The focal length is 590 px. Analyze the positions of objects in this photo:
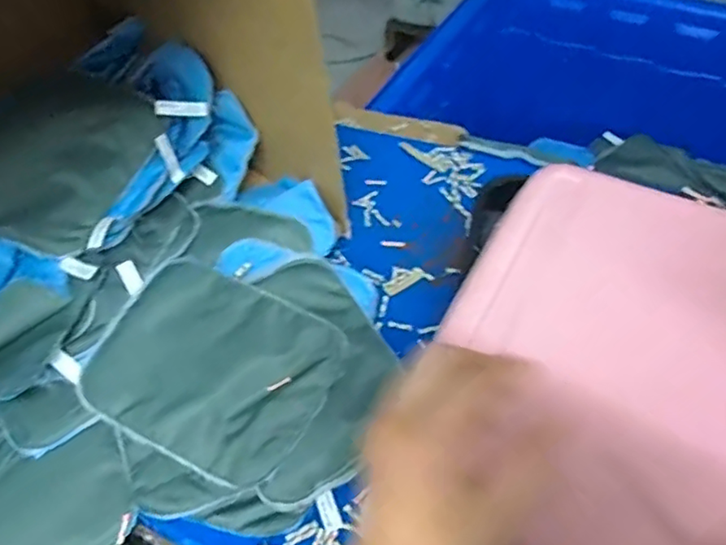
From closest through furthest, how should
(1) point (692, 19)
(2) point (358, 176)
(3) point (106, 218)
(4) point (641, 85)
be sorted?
(3) point (106, 218)
(2) point (358, 176)
(1) point (692, 19)
(4) point (641, 85)

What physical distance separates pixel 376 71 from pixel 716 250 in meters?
1.84

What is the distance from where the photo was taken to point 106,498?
530 millimetres

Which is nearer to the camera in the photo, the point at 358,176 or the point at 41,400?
the point at 41,400

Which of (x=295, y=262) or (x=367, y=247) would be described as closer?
(x=295, y=262)

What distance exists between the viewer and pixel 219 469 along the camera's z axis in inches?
20.10

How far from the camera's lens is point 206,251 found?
0.64 metres

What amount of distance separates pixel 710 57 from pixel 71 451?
145.1 cm

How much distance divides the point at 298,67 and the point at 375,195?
0.22m

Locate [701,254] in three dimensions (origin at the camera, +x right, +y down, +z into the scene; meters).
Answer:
(0.270, -0.015, 0.486)

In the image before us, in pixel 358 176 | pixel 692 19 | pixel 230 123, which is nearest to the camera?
pixel 230 123

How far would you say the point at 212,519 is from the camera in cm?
50.0

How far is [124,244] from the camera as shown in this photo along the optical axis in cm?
61.8

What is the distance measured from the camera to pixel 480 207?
0.54 meters

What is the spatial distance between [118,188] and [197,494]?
13.18 inches

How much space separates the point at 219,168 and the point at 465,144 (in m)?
0.32

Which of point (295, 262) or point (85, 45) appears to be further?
point (85, 45)

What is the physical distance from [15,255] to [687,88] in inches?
57.91

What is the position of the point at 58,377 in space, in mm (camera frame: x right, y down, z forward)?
(-294, 101, 556)

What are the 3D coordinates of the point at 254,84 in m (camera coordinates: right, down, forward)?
(-0.120, -0.208, 0.648)

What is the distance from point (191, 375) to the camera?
0.55m

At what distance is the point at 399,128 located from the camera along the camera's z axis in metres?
0.88

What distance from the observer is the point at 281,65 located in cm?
58.8
